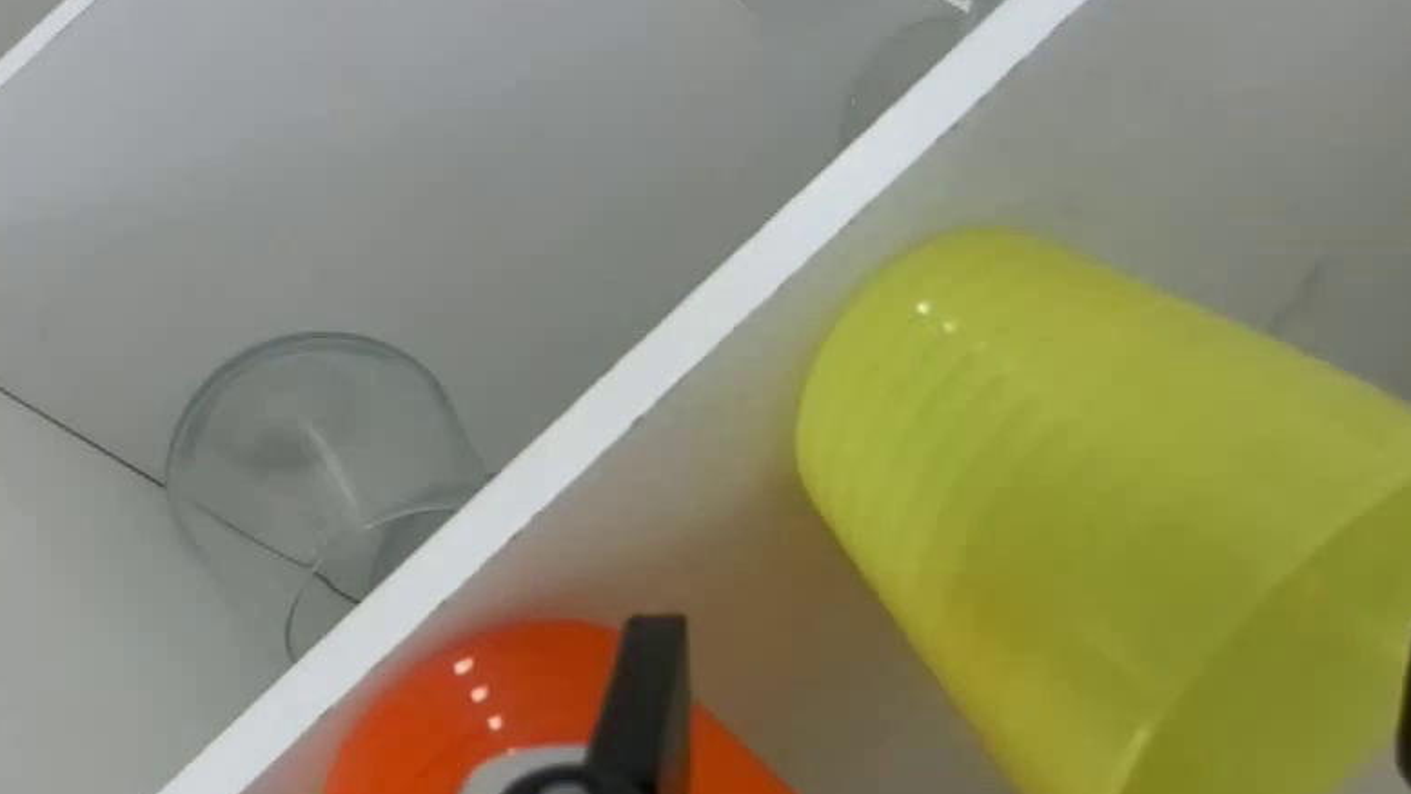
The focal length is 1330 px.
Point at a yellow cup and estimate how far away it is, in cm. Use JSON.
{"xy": [1065, 467], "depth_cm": 17.9}
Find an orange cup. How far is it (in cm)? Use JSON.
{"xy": [449, 704], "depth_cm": 19.5}
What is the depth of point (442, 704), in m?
0.20
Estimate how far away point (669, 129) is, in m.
0.47
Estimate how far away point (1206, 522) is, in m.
0.17
